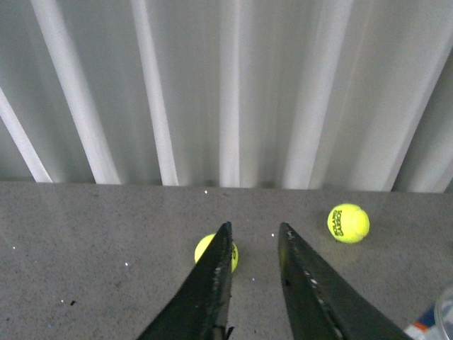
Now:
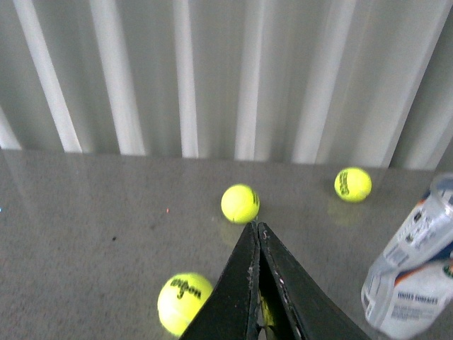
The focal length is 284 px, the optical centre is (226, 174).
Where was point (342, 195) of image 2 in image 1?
[336, 235]
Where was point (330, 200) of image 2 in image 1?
[323, 240]
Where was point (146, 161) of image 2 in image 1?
[120, 192]
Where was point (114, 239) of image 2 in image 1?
[72, 303]
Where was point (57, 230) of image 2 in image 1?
[10, 292]
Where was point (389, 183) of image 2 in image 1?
[391, 212]
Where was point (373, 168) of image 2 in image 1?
[374, 192]
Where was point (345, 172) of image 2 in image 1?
[339, 210]
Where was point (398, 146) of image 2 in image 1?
[403, 168]
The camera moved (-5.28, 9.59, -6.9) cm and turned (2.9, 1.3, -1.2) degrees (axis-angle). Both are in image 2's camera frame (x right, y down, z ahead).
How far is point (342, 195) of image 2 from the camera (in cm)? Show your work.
Same point in image 1: (336, 235)
Lens distortion: small
Without the rotation = (336, 235) rotated by (-2.9, -1.3, 1.2) degrees = (329, 252)
Shift in y = 252 - 195 = 57 px
Pixels from centre = 252 - 174 = 78 px
Depth = (focal length × move down - pixels from centre × move ahead) / shift = (284 × 9.59 - 78 × (-6.9)) / 57 = (2723.56 - (-538.2)) / 57 = 3261.76 / 57 = 57.2 cm
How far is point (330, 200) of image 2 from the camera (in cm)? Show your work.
Same point in image 1: (323, 240)
Lens distortion: small
Without the rotation = (323, 240) rotated by (-2.9, -1.3, 1.2) degrees = (316, 257)
Shift in y = 257 - 200 = 57 px
Pixels from centre = 257 - 174 = 83 px
Depth = (focal length × move down - pixels from centre × move ahead) / shift = (284 × 9.59 - 83 × (-6.9)) / 57 = (2723.56 - (-572.7)) / 57 = 3296.26 / 57 = 57.8 cm
